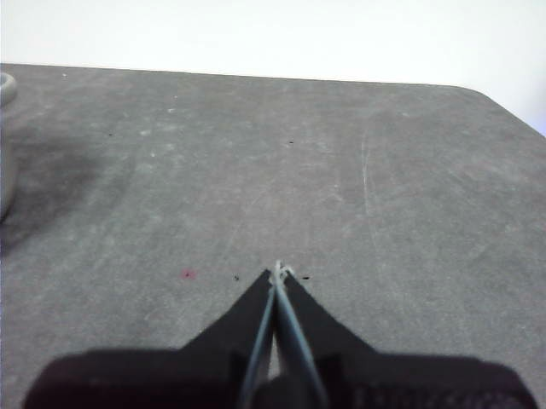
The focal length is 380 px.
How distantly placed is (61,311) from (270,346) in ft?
0.660

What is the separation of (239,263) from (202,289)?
0.122 ft

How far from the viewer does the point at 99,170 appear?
1.341 feet

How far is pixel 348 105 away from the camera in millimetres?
631

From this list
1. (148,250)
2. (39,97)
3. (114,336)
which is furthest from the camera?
(39,97)

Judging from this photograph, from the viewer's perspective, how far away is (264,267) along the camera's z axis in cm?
30.4

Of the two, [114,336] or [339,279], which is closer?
[114,336]

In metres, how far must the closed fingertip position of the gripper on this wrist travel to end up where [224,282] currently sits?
0.164

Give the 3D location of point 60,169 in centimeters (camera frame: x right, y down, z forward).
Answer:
(-23.0, -3.5, 40.5)

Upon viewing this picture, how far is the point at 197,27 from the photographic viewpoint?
2.218 feet

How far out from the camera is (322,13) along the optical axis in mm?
668

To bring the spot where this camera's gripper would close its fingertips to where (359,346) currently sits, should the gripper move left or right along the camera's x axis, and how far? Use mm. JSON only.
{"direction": "right", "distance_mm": 17}

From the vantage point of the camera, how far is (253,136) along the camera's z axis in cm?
50.9

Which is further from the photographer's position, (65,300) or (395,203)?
(395,203)

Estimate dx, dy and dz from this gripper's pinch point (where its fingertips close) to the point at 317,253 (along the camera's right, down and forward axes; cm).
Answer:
(3.2, 1.6, 18.8)

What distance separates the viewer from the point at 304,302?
103 millimetres

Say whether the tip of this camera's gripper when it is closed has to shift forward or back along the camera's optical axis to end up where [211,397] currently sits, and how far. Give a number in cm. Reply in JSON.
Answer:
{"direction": "back", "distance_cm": 8.1}

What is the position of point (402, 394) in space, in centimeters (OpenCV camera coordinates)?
(1.7, 2.7, 5.3)

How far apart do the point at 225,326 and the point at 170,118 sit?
0.496 m

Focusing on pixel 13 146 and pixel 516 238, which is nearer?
pixel 516 238

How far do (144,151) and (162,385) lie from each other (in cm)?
43.5

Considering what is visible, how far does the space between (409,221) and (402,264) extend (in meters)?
0.065

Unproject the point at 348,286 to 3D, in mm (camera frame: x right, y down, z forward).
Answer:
(52, 63, 292)

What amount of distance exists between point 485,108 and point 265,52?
0.396m

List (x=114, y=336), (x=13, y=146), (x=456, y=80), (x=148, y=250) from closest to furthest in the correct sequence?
(x=114, y=336) → (x=148, y=250) → (x=13, y=146) → (x=456, y=80)

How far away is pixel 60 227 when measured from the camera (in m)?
0.327

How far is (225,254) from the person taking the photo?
31.4 centimetres
